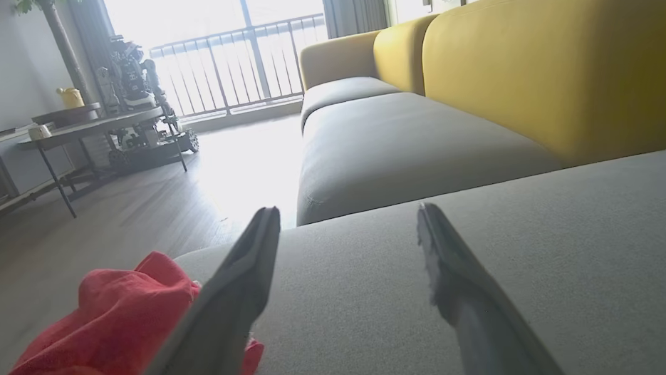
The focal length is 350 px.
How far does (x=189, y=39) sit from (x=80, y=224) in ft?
7.07

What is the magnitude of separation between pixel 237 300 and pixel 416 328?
263 mm

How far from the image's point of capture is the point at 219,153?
256.2 centimetres

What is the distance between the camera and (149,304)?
264 millimetres

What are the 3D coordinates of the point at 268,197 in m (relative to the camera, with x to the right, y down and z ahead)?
(-0.299, 0.046, 1.638)

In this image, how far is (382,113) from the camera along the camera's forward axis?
1.19 m

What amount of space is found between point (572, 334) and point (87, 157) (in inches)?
120.72

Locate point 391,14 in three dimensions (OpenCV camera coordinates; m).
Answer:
(0.503, -1.505, 2.899)

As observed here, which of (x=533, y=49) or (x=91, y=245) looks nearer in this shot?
(x=533, y=49)

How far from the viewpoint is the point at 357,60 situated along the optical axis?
8.333ft

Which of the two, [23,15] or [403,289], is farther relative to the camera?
[23,15]

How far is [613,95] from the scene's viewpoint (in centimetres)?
60.1

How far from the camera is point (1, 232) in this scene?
6.409ft

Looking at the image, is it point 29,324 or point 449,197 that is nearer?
point 449,197

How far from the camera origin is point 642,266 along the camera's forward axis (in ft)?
0.99

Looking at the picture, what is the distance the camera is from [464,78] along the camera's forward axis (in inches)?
43.49

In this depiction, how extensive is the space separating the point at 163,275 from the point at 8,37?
3.11 metres

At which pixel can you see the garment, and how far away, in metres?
(97, 348), 0.233 metres
